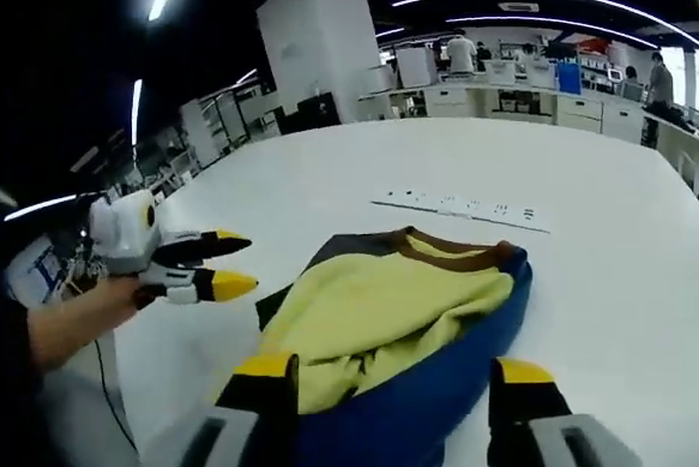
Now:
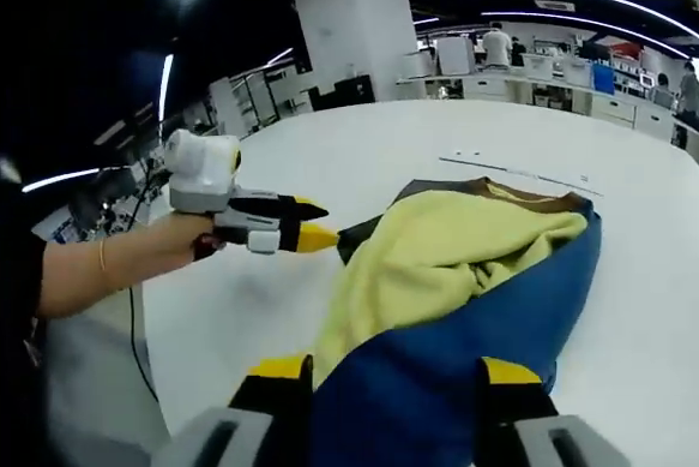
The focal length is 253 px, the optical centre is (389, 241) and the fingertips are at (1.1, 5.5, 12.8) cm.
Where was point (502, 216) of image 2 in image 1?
[414, 283]
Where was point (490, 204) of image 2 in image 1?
[405, 268]
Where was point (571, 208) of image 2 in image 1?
[499, 263]
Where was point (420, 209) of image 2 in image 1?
[326, 281]
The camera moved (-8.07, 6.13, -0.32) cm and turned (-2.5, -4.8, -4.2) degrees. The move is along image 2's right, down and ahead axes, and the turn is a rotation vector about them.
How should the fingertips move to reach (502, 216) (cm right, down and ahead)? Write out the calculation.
In image 1: (414, 283)
Lens distortion: too large to triangulate
Depth by eye: about 25.9 cm
Right of the camera: about 12.6 cm
Down from the camera: about -2.8 cm
Offset = (right, down, depth) - fingertips = (12.6, -2.8, 25.9) - (1.1, 5.5, 12.8) = (11.5, -8.3, 13.1) cm
If I closed now, would that point be between the fingertips? no
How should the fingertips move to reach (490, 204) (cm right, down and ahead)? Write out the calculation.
In image 1: (405, 268)
Lens distortion: too large to triangulate
Depth by eye: about 27.8 cm
Right of the camera: about 11.9 cm
Down from the camera: about -4.4 cm
Offset = (right, down, depth) - fingertips = (11.9, -4.4, 27.8) - (1.1, 5.5, 12.8) = (10.8, -9.9, 15.0) cm
If I closed now, would that point be between the fingertips? no
